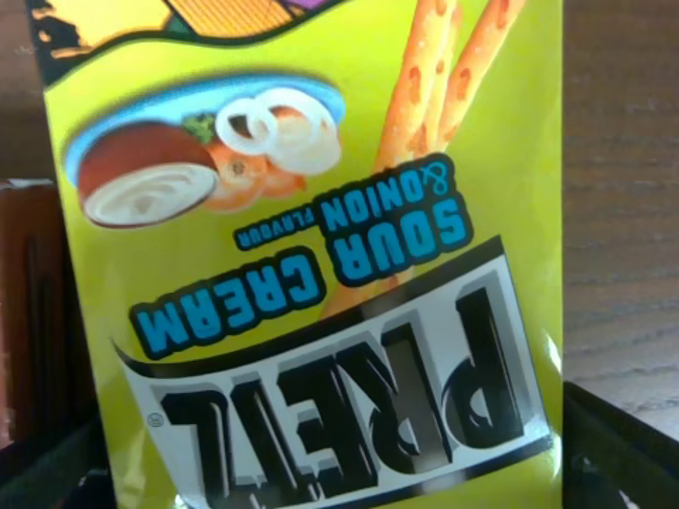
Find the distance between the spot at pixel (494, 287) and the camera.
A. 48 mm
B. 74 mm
B
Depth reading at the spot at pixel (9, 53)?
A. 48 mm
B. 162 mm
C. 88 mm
C
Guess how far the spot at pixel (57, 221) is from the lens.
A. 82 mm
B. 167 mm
A
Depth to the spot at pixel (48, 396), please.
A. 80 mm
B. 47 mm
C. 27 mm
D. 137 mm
A
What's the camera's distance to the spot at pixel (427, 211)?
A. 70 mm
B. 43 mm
A
